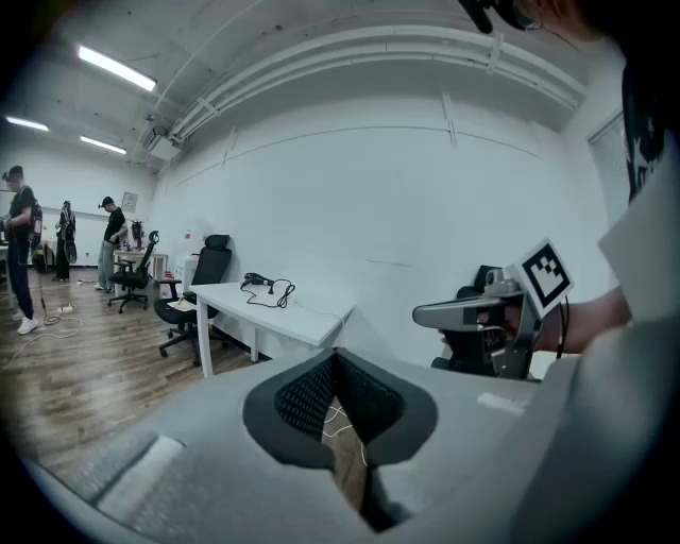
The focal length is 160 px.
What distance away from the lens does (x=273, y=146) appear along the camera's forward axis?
137.2 centimetres

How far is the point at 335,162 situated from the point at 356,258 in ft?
2.656

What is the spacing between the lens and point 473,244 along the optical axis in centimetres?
84.6

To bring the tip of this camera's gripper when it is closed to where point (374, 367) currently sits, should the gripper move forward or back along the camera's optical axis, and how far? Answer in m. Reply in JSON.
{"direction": "back", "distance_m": 0.034}

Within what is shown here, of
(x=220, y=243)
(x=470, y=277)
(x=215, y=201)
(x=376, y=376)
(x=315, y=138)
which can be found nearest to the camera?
(x=376, y=376)

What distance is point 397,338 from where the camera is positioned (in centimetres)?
99.3

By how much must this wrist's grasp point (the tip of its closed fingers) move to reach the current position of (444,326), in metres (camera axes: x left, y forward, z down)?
(-0.113, 0.049, 0.012)

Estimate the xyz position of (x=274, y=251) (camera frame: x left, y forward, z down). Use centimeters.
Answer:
(55.0, 131.2, -16.2)

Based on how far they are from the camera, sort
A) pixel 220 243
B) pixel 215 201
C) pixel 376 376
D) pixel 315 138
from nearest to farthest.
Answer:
pixel 376 376, pixel 315 138, pixel 220 243, pixel 215 201

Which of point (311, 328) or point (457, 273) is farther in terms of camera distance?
point (457, 273)

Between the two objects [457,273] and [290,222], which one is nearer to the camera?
[457,273]

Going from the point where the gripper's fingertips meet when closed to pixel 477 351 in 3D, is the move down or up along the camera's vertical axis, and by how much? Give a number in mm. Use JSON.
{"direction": "down", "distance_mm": 53}

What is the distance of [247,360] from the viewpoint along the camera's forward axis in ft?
4.298

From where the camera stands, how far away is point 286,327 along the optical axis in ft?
1.848

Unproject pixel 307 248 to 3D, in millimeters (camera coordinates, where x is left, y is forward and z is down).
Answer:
(241, 1209, -170)

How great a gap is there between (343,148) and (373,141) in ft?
0.803

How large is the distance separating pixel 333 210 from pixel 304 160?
593 mm

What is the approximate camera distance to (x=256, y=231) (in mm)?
1388

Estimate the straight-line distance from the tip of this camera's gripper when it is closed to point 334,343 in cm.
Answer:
113.6

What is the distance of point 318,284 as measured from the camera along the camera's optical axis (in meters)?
1.177

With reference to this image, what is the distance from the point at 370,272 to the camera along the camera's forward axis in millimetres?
1059

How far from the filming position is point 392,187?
101.1 cm

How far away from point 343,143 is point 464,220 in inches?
43.08

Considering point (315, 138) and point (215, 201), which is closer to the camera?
point (315, 138)

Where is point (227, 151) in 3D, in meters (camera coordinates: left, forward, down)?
(1.542, 1.657, -1.654)

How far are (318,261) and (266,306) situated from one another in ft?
1.764

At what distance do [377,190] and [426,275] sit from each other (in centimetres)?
66.7
